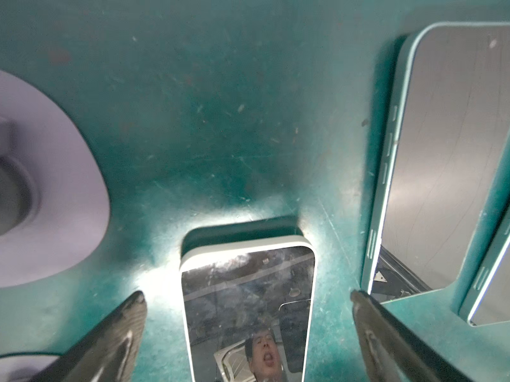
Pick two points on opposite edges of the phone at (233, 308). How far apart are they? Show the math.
True size ≈ 7.4 cm
Opposite edges: (183, 308), (311, 308)
Size in pixels = 311 - 183 = 128 px
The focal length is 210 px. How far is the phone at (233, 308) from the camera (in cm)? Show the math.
Distance from the camera = focal length × true size / size in pixels = 210 × 7.4 / 128 = 12.1 cm
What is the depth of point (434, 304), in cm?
16.3
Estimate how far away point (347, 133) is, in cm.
10.4
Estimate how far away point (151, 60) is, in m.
0.079
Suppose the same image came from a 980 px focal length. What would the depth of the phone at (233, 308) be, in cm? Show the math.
Distance from the camera = focal length × true size / size in pixels = 980 × 7.4 / 128 = 56.7 cm
